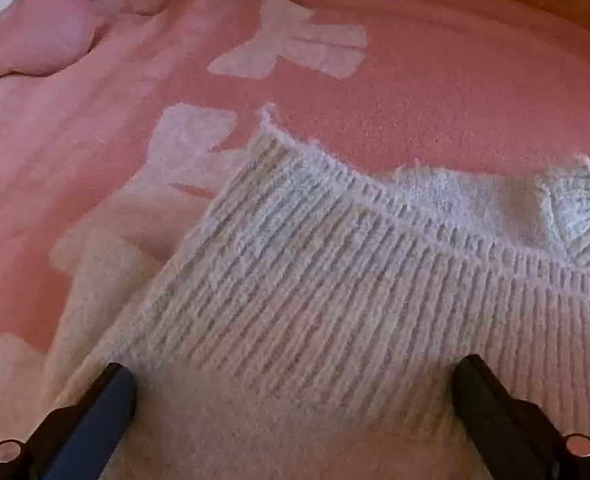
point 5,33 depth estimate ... 0.220 metres
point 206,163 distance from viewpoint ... 0.185 metres
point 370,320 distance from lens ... 0.119 metres
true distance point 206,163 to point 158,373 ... 0.105 metres
